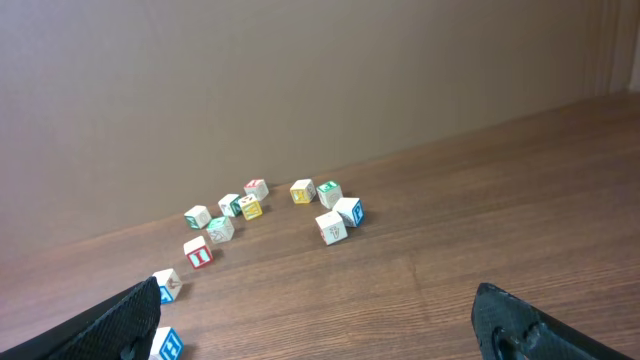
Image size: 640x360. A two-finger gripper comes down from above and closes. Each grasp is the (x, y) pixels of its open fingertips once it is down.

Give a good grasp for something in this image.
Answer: [[316, 227], [354, 237]]

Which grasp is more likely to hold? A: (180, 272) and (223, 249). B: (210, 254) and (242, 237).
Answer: A

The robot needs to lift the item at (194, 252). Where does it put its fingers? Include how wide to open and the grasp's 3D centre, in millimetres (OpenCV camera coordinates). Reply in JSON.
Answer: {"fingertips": [[184, 266], [217, 248]], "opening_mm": 52, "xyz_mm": [-171, 115, 479]}

